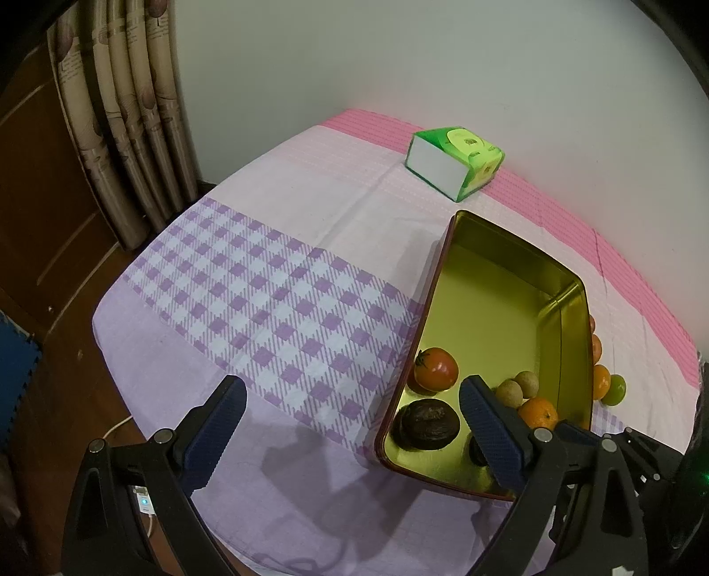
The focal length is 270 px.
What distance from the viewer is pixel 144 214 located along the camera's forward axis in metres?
0.774

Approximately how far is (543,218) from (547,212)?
30 mm

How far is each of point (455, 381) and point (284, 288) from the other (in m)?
0.157

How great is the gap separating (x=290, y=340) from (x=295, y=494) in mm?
116

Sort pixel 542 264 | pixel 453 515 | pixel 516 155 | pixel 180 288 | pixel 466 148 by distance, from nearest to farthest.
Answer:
pixel 453 515, pixel 180 288, pixel 542 264, pixel 466 148, pixel 516 155

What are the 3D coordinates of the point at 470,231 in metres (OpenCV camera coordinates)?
(0.121, -0.072, 0.256)

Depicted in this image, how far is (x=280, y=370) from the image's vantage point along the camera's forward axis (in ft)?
0.633

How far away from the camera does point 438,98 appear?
388 millimetres

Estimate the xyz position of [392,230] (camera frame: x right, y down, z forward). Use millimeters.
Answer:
(43, -75, 281)

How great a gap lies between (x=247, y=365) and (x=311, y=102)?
0.600 meters

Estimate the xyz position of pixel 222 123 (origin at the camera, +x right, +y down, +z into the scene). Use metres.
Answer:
(-0.409, -0.559, 0.654)

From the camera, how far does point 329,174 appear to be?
0.322m

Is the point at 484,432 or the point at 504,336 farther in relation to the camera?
the point at 504,336

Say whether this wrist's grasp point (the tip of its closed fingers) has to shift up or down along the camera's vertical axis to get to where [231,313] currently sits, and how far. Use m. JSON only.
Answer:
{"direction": "up", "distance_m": 0.024}

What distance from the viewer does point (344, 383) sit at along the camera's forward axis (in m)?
0.193

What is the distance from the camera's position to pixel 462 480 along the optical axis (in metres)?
0.161

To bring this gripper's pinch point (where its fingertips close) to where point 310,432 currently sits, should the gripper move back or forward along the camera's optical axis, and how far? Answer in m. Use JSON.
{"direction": "forward", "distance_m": 0.042}

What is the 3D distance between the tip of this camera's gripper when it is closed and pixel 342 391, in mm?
68

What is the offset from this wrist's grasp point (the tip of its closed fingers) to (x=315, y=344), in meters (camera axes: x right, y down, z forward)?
(-0.028, -0.001, 0.076)

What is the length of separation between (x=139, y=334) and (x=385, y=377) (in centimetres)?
21.7

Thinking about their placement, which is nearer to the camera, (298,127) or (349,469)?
(349,469)

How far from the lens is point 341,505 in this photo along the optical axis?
148 millimetres

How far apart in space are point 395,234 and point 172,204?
100.6cm

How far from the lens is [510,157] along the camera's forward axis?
0.403m

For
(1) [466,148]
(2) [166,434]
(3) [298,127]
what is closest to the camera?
(2) [166,434]

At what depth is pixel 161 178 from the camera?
754 mm

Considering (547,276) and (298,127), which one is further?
(298,127)
